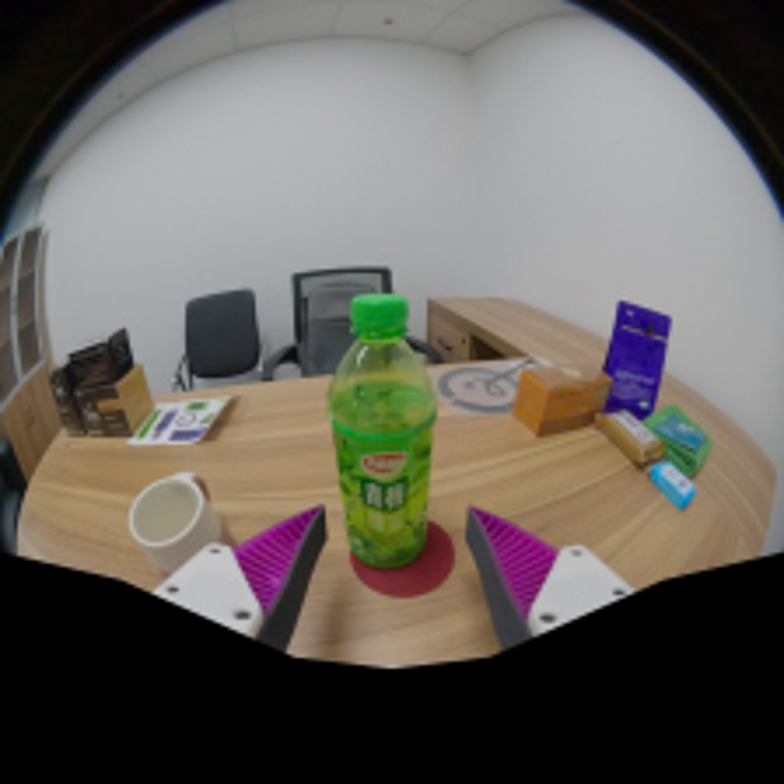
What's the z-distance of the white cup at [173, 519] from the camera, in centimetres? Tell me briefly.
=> About 19.2 cm.
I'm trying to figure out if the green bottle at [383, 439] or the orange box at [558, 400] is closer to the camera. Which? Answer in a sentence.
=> The green bottle is closest.
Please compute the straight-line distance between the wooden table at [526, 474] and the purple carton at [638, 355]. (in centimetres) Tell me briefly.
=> 30.3 cm
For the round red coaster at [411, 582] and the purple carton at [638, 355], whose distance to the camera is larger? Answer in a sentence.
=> The purple carton is more distant.
